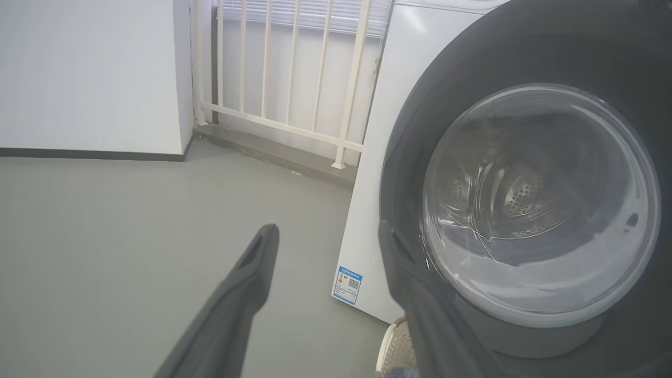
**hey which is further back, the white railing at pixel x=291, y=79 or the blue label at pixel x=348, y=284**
white railing

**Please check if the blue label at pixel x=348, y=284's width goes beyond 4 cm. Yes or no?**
yes

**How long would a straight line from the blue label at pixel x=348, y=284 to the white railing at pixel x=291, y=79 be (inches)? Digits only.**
52.7

